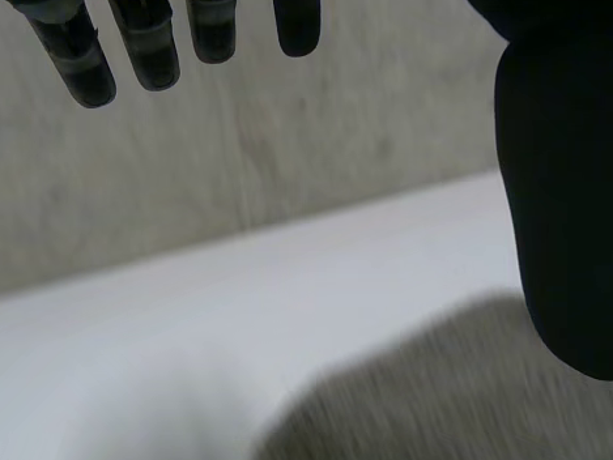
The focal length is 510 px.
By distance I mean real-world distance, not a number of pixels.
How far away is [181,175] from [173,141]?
41 mm

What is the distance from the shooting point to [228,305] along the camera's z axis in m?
0.454

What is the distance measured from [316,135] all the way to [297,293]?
290 millimetres

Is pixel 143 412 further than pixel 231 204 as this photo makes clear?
No

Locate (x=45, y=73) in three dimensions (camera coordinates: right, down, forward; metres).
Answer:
(-0.274, -0.164, 0.546)

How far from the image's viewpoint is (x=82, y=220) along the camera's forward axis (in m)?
0.588

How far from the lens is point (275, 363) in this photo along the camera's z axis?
1.120 feet

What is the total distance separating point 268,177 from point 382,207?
0.518 feet

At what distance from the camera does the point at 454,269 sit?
43.7cm

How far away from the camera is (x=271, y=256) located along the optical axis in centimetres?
56.2

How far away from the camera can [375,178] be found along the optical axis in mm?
724

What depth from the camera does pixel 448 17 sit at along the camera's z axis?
2.349 ft

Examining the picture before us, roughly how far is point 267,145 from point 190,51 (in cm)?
14.1

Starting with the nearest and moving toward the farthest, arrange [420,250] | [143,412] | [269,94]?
[143,412] → [420,250] → [269,94]

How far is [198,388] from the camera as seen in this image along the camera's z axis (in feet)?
1.086

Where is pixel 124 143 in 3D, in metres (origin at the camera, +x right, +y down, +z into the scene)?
(-0.206, -0.098, 0.588)

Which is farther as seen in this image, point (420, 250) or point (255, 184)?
point (255, 184)

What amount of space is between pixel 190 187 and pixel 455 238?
0.317 m

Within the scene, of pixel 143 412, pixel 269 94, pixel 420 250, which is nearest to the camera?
pixel 143 412

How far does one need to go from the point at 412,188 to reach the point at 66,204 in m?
0.457

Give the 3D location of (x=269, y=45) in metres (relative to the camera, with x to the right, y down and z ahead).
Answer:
(-0.044, -0.224, 0.629)

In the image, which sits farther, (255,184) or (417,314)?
(255,184)

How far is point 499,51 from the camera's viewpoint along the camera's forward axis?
2.488 ft
